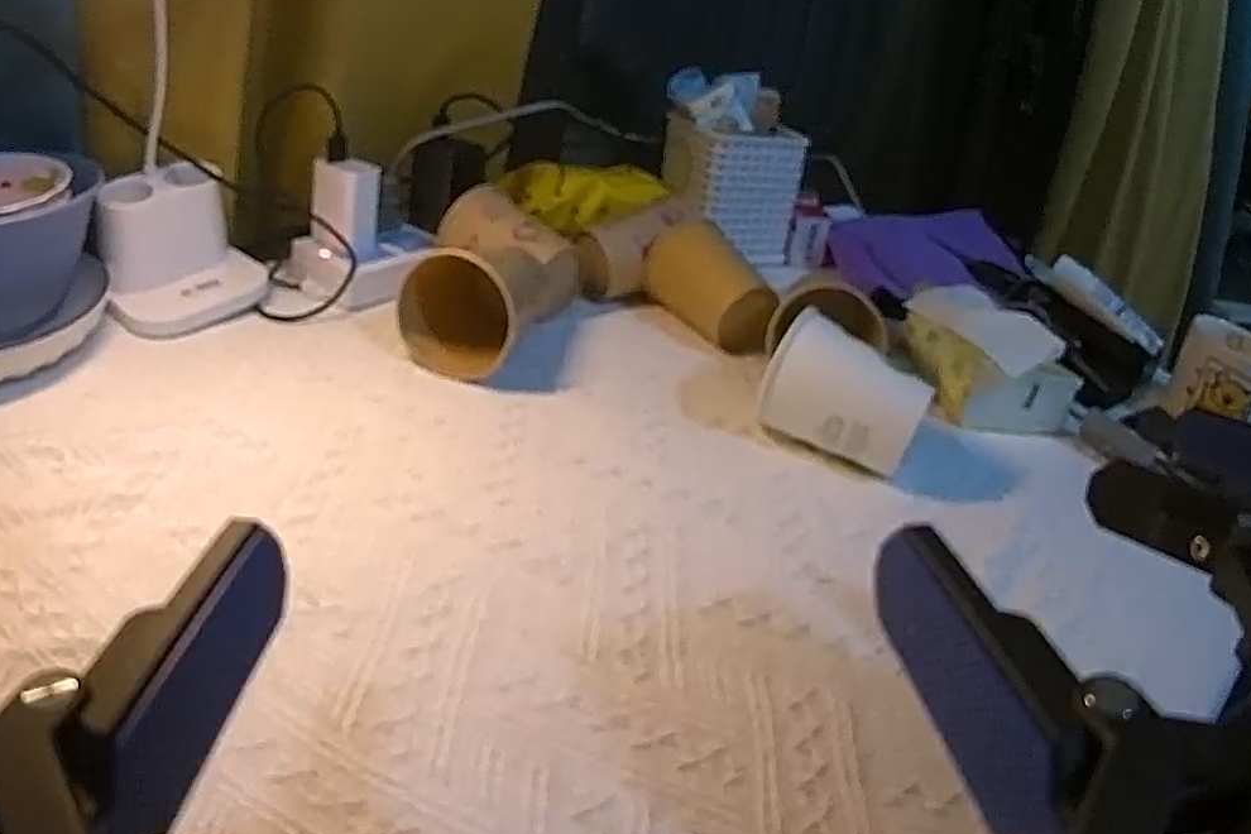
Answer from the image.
Can you estimate how far the desk lamp at pixel (162, 233) is from the white cup at pixel (835, 398)?
0.41 m
Can you estimate how far the white basket at pixel (744, 181) is from the white textured cloth at pixel (576, 763)?
0.51 m
To grasp the white cup at pixel (835, 398), what opening width is needed?
0.06 m
How far does the camera sit from the plate at pixel (8, 181)?
0.38 m
